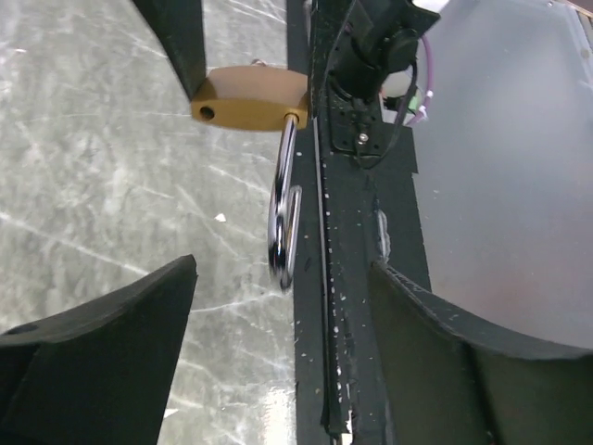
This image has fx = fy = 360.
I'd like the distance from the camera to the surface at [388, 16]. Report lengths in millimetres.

~326 millimetres.

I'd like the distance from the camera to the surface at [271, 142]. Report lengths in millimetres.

~407 millimetres.

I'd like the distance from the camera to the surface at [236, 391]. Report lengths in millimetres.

~315 millimetres.

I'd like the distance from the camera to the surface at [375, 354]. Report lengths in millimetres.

~356 millimetres.

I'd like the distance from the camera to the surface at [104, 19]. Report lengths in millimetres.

~400 millimetres.

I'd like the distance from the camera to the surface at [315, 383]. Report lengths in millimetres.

~339 millimetres.

